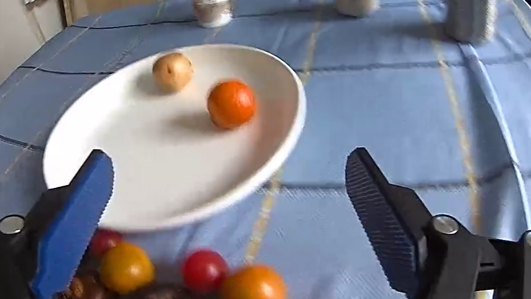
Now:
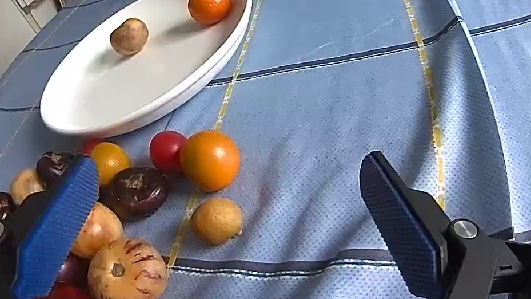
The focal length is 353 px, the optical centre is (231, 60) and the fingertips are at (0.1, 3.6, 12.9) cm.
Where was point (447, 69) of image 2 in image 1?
[497, 220]
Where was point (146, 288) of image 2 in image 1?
out of view
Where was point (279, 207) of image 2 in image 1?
out of view
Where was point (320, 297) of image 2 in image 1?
out of view
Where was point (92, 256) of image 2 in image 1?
out of view
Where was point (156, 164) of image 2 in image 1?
[188, 284]
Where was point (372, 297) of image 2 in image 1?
out of view
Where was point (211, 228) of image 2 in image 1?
out of view
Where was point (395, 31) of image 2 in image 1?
[447, 163]
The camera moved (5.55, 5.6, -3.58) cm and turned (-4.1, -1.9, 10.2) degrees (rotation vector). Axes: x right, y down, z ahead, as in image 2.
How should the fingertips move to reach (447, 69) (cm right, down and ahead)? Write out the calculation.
Match in image 1: (497, 220)
Lens distortion: too large to triangulate
Depth by eye ≈ 20.2 cm
Right of the camera ≈ 14.3 cm
Down from the camera ≈ 0.6 cm
Offset = (right, down, depth) − fingertips = (14.3, 0.6, 20.2) − (0.1, 3.6, 12.9) = (14.2, -3.0, 7.3) cm
If I closed now, would that point be between the fingertips? no
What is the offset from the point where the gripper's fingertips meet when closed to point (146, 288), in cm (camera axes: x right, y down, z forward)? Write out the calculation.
Match in image 1: out of view, so can't triangulate
Depth by eye ≈ 15.2 cm
Right of the camera ≈ -4.4 cm
Down from the camera ≈ 11.8 cm
Offset = (right, down, depth) − fingertips = (-4.4, 11.8, 15.2) − (0.1, 3.6, 12.9) = (-4.5, 8.2, 2.3) cm
If I closed now, would that point be between the fingertips? no
